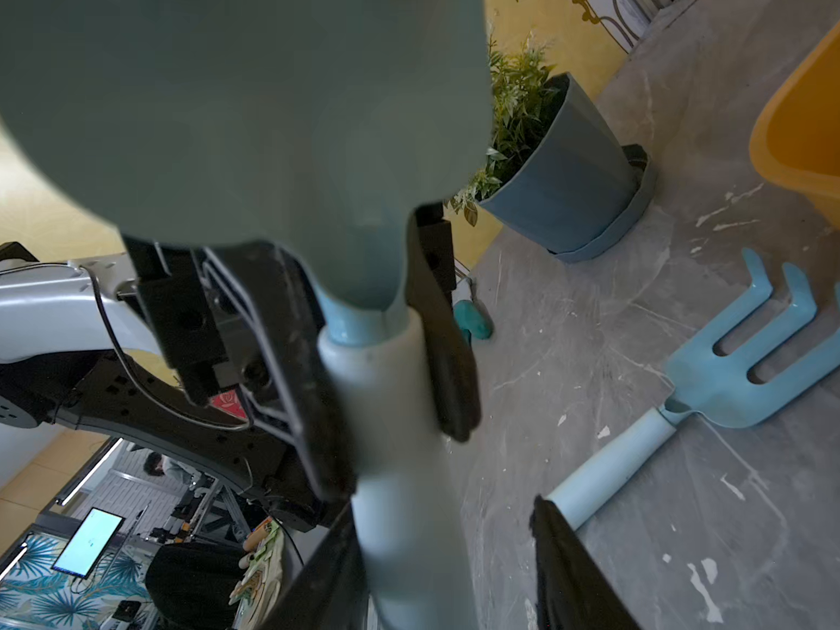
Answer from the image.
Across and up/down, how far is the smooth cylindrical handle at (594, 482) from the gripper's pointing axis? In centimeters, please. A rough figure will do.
9cm to the right, then 11cm down
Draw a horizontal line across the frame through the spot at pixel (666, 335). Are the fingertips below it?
yes
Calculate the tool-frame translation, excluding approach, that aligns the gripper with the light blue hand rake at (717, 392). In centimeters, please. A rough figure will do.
16cm to the right, then 5cm down
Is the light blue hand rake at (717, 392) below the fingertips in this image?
no
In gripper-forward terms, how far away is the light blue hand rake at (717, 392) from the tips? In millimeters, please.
111mm
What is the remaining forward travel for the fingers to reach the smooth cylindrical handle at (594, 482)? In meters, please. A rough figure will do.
0.10m
